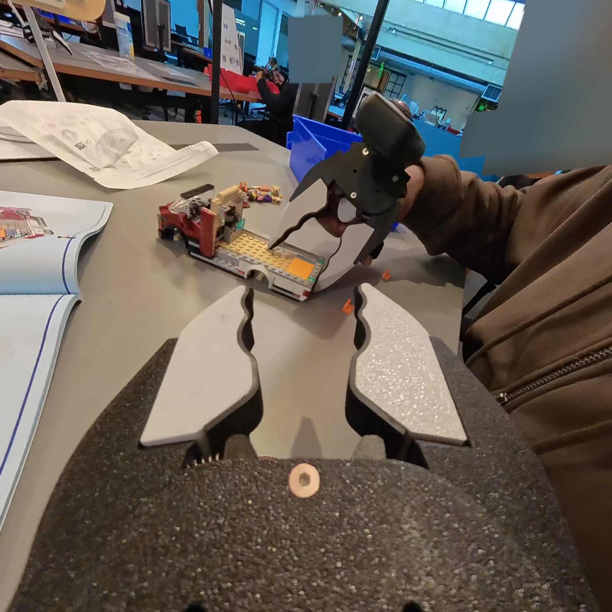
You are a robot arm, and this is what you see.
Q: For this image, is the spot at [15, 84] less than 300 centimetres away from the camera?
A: Yes.
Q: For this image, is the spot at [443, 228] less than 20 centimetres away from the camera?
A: No.
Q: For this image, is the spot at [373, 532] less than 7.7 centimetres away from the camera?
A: Yes.
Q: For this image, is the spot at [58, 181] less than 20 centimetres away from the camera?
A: No.
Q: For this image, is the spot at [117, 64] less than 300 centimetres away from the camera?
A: Yes.
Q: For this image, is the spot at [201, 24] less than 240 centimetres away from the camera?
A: No.
